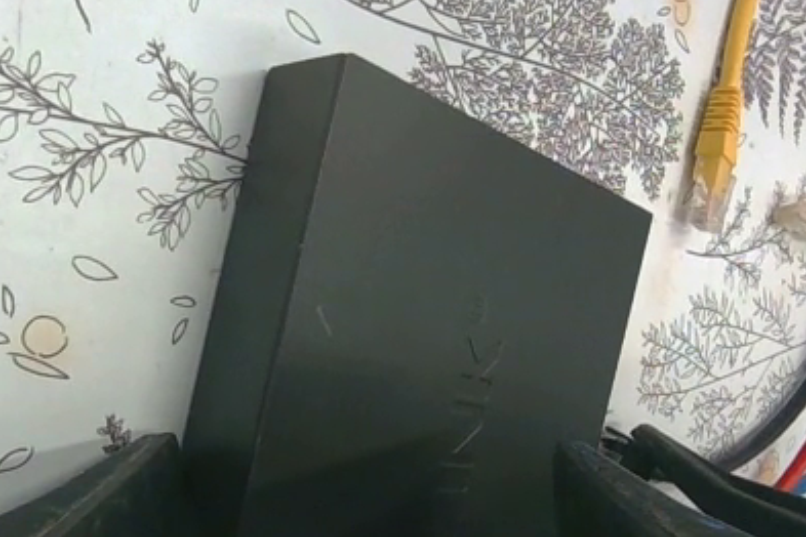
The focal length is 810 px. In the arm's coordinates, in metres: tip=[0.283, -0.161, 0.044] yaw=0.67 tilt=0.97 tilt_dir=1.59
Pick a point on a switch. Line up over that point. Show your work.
Switch: at (388, 456)
Spot straight below the gripper: (360, 455)
Error right in the image ≈ 0.007 m
Error up in the image ≈ -0.001 m
Image right, in the arm's axes = (cos(yaw), sin(yaw)) = (cos(0.67), sin(0.67)) = (0.784, 0.621)
Image up, in the arm's axes = (-sin(yaw), cos(yaw)) = (-0.621, 0.784)
Move = error right × image right + error up × image up = 0.007 × (0.784, 0.621) + (-0.001) × (-0.621, 0.784) = (0.006, 0.004) m
Target = tip + move = (0.283, -0.161) + (0.006, 0.004) = (0.289, -0.157) m
Length of the move = √(0.006² + 0.004²) = 0.007 m
Lined up already (within 0.02 m)? 0.007 < 0.02, so yes
